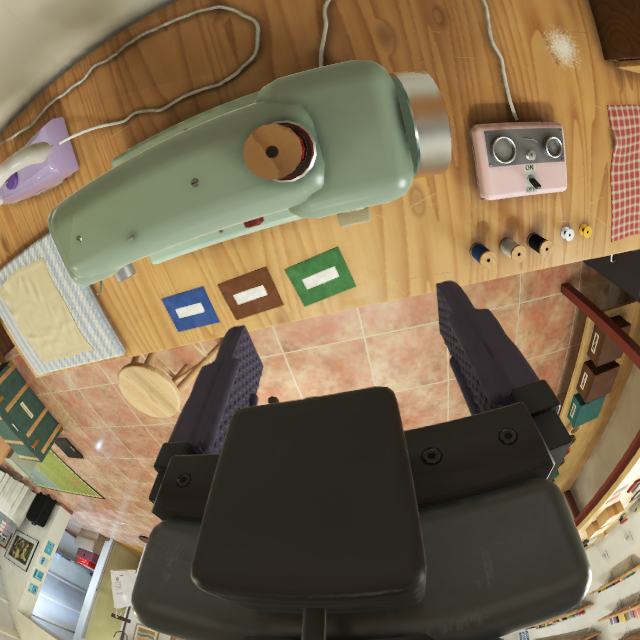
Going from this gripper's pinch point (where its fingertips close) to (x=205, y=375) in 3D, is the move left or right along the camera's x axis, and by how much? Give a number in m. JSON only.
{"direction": "left", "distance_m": 0.059}

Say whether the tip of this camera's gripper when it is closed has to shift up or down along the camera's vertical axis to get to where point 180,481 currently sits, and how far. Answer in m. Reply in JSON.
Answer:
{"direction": "down", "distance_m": 0.038}

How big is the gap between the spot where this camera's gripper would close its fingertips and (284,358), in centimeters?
147.2

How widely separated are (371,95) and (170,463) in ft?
0.766

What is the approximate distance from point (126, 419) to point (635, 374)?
3.441 m

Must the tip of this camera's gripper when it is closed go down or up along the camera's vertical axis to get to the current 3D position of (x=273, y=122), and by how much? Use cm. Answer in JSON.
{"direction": "up", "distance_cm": 12.8}

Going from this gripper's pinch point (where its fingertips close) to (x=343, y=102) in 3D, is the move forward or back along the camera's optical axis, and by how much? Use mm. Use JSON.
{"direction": "forward", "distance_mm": 28}

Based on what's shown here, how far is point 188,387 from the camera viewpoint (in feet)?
5.723

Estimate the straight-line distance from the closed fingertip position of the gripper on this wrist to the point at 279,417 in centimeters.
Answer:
10.6

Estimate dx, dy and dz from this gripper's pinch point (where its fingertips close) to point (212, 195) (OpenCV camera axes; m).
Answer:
(-0.089, -0.094, 0.055)

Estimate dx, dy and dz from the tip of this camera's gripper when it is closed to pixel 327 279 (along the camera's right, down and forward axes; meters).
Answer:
(0.001, -0.073, 0.390)

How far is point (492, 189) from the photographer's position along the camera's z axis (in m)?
0.413

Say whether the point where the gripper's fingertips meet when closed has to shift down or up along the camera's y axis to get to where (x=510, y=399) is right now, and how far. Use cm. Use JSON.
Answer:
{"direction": "down", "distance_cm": 1.9}

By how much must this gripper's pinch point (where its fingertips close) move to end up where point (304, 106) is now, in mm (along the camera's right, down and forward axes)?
(-22, -150, 30)

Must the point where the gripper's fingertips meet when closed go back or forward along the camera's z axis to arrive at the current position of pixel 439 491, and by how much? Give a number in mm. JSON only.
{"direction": "back", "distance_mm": 103}

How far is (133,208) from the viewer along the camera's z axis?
216mm

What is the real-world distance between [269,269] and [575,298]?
1.483m

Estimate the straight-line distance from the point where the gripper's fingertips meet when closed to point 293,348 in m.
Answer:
1.427

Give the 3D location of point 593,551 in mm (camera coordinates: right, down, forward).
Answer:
(2359, 1997, 1543)

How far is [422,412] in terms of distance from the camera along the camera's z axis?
1796mm
